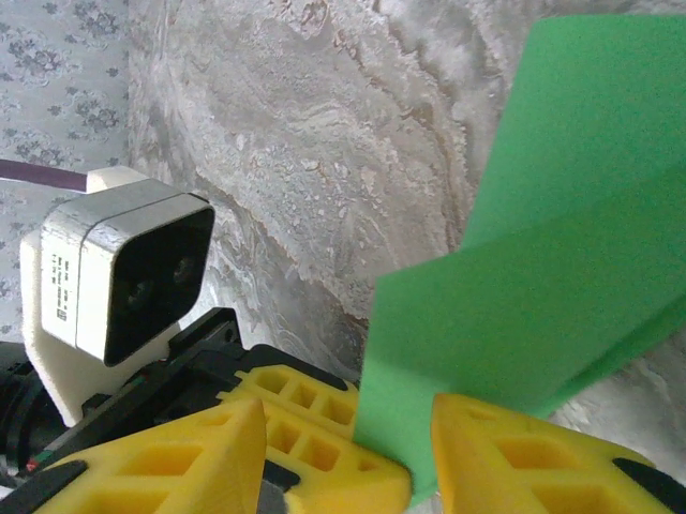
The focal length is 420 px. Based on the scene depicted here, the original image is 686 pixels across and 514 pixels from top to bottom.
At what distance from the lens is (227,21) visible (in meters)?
0.26

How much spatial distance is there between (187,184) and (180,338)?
0.22m

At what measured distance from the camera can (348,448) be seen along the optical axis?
4.97 inches

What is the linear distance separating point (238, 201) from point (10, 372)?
0.473ft

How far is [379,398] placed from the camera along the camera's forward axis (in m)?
0.11

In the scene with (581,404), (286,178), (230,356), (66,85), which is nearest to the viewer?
(581,404)

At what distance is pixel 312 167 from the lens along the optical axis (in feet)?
0.64

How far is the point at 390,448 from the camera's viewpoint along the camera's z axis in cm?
12.3

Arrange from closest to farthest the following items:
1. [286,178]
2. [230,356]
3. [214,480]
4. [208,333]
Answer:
[214,480]
[230,356]
[208,333]
[286,178]

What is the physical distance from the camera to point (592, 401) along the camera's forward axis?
0.10m

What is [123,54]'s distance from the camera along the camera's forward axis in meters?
0.55

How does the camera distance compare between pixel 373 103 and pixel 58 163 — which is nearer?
pixel 373 103

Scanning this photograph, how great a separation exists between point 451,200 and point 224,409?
0.292 ft

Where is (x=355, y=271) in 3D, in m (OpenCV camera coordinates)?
(0.004, 0.006, 0.172)

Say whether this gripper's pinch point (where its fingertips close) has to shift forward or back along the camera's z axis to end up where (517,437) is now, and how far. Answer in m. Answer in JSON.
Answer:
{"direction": "back", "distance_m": 0.023}

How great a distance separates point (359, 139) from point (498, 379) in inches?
4.30

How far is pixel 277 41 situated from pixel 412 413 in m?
0.19

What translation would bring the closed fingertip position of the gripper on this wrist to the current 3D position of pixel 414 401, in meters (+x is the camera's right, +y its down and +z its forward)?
(0.016, 0.000, 0.011)

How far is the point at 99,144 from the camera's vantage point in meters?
0.56

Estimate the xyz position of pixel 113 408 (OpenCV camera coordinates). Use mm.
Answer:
(-71, 46, 127)

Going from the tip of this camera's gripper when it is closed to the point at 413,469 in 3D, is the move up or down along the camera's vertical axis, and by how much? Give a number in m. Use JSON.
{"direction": "down", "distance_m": 0.029}

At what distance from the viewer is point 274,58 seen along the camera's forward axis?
0.711 feet

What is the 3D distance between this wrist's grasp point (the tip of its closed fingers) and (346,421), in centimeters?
5.5

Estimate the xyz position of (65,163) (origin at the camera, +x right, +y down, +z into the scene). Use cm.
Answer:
(-36.5, -12.4, 54.3)

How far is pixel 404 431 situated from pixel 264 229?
151 mm

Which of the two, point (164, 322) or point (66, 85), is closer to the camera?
point (164, 322)
